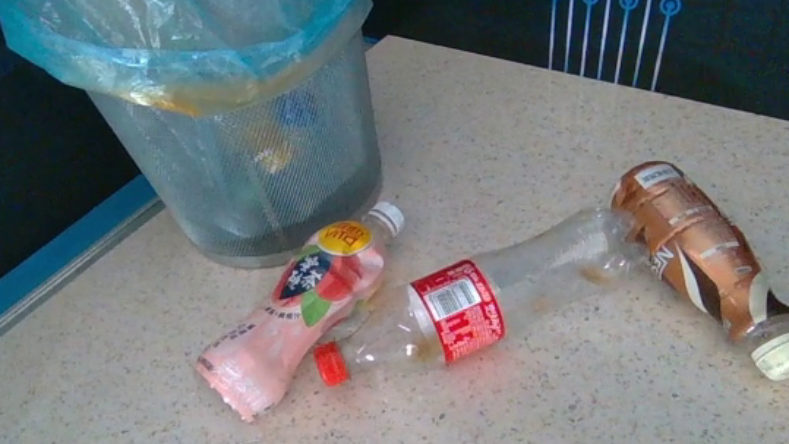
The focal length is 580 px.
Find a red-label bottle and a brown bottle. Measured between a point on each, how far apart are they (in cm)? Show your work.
Red-label bottle: pixel (469, 309), depth ≈ 38.1 cm
Brown bottle: pixel (687, 246), depth ≈ 37.8 cm
Offset across the image ≈ 15.1 cm
Depth offset = 38.1 - 37.8 = 0.3 cm
Distance = sqrt(offset across the image^2 + depth offset^2) = sqrt(15.1^2 + 0.3^2) = 15.1 cm
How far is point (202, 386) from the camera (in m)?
0.463
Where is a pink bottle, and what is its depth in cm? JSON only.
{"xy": [294, 309], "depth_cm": 41.4}
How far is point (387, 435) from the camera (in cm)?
39.5
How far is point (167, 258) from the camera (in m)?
0.579
